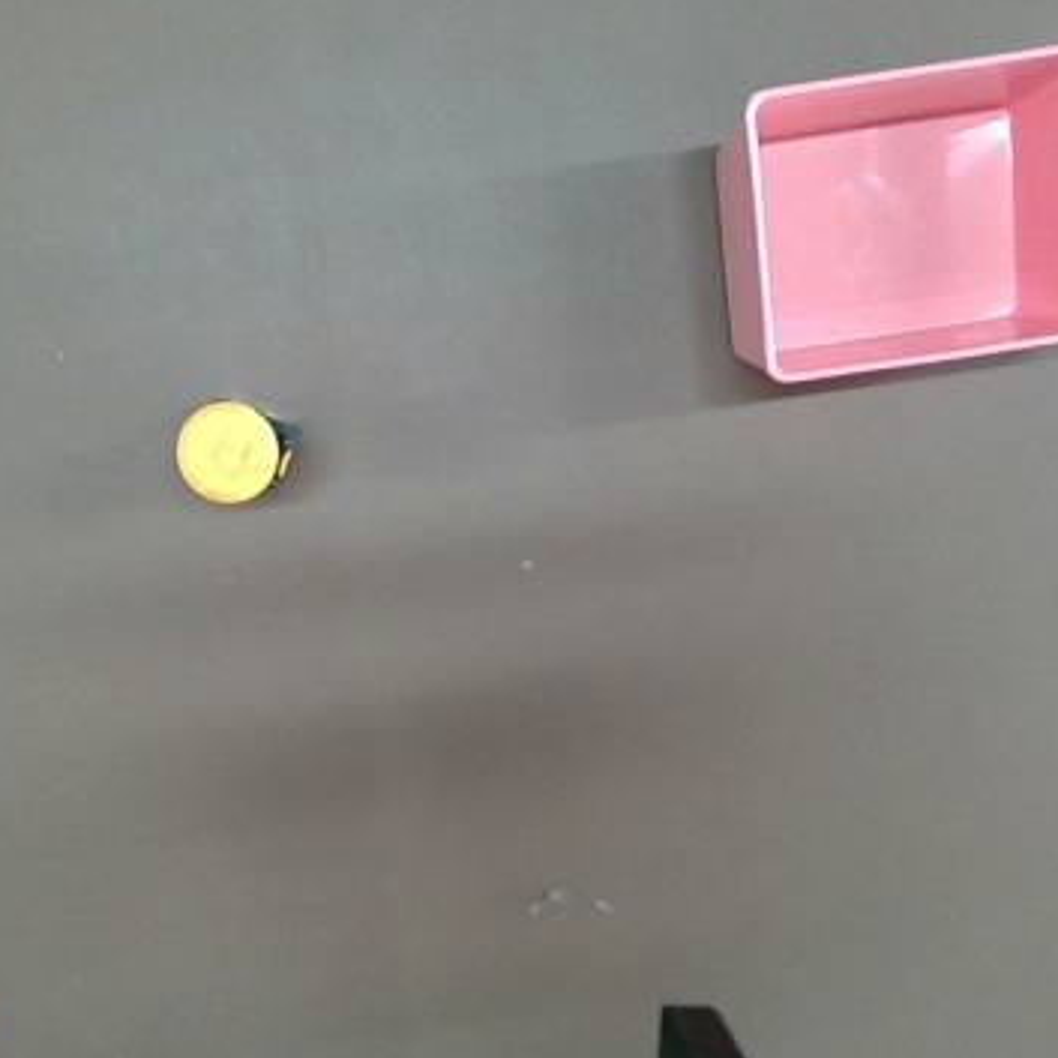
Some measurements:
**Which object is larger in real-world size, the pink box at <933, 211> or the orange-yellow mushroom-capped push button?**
the pink box

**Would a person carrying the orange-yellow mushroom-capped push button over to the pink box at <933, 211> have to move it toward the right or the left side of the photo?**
right

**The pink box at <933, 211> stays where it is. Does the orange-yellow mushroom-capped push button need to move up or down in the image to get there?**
up

